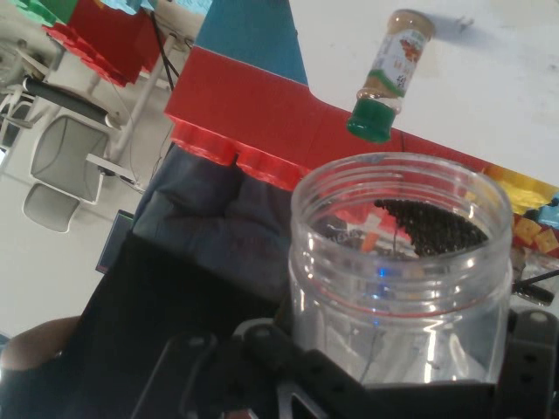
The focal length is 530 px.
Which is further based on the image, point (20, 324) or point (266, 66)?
point (20, 324)

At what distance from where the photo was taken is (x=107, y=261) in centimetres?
269.5

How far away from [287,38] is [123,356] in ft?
2.212

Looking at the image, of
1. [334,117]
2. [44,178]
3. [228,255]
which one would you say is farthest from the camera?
[44,178]

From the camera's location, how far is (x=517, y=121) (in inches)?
20.66

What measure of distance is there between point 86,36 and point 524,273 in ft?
5.918

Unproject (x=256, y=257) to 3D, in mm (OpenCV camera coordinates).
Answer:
(-57, 104, 1114)

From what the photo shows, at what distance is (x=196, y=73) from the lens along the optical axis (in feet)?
3.358

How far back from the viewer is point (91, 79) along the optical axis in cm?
336.3

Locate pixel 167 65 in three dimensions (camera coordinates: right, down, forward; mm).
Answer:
(-550, -679, 2518)

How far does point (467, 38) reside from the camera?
419 millimetres

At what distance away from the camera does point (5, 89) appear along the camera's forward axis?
3563 millimetres

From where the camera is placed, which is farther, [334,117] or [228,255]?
[228,255]

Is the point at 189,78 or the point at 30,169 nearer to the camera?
the point at 189,78

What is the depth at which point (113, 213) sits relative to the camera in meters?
3.468

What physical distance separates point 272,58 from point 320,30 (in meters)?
0.505

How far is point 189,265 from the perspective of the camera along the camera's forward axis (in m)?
1.084

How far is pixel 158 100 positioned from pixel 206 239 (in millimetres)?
2353

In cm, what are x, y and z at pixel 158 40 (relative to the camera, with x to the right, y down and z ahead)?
(-58.2, -78.2, 248.2)

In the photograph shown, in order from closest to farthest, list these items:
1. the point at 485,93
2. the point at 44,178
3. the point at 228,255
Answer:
the point at 485,93 < the point at 228,255 < the point at 44,178

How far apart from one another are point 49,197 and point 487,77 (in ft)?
11.164

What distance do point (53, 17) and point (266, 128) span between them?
138.7cm

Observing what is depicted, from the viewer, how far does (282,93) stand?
0.990 meters
